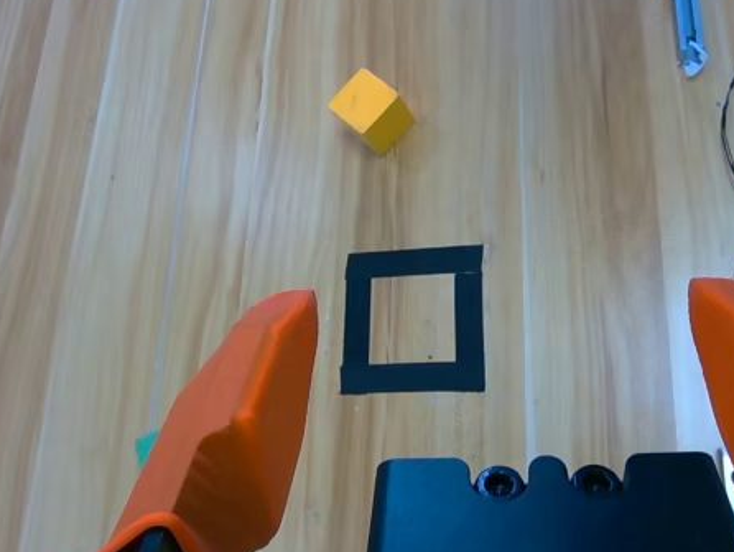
gripper opening for the yellow cube at (x=369, y=106)	5 cm.
the yellow cube at (x=369, y=106) depth from viewpoint	46 cm.
